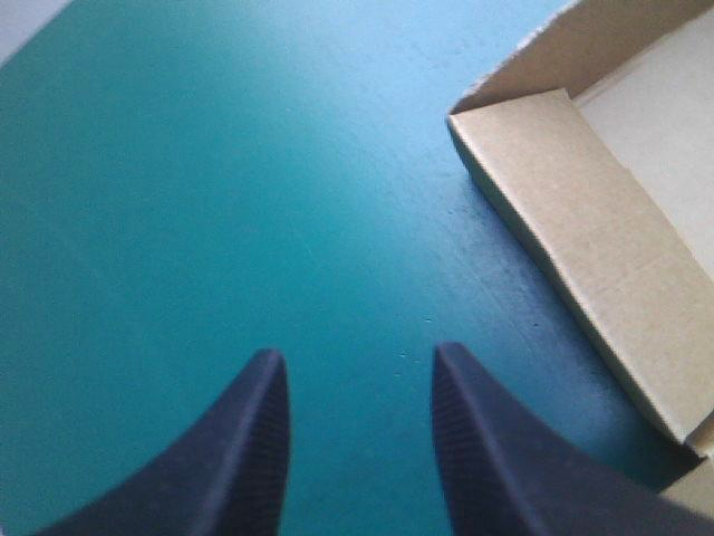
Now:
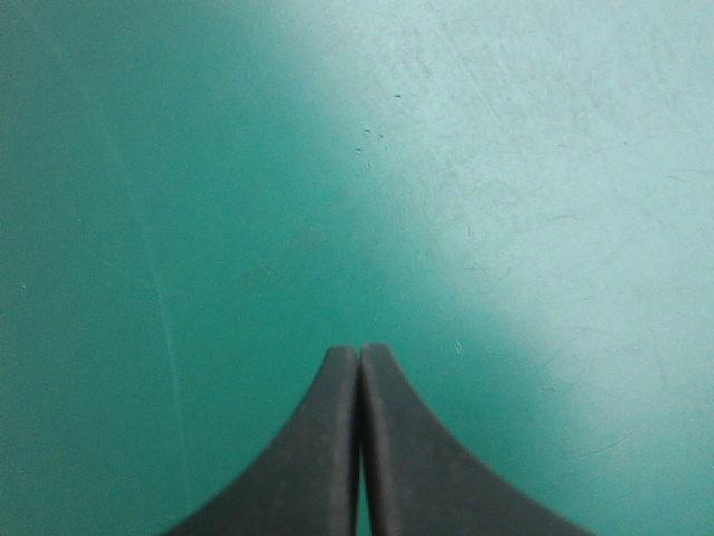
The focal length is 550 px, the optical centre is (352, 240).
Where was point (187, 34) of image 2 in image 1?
[221, 271]
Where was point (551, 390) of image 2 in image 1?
out of view
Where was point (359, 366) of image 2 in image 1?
on the gripper
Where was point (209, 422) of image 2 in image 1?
out of view
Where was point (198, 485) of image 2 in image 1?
out of view
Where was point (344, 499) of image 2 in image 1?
on the gripper
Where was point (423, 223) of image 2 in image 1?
hidden
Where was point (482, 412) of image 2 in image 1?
out of view
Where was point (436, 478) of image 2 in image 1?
on the gripper
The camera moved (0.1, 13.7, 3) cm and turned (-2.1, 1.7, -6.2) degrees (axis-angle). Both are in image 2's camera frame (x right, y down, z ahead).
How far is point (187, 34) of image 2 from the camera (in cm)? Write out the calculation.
Same point in image 1: (221, 271)
Lens distortion: small
With the camera's turn undone = (221, 271) rotated by (2.1, -1.7, 6.2) degrees = (202, 236)
Parallax in y = 236 - 34 = 202 px
Pixels from centre = 236 - 240 = -4 px
Depth = (focal length * move down - pixels from centre * move ahead) / parallax = (550 * 13.7 - (-4) * 3) / 202 = (7535 - (-12)) / 202 = 7547 / 202 = 37.4 cm
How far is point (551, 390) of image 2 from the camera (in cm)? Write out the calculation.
Same point in image 1: out of view, so can't triangulate
Depth by eye ≈ 29.7 cm
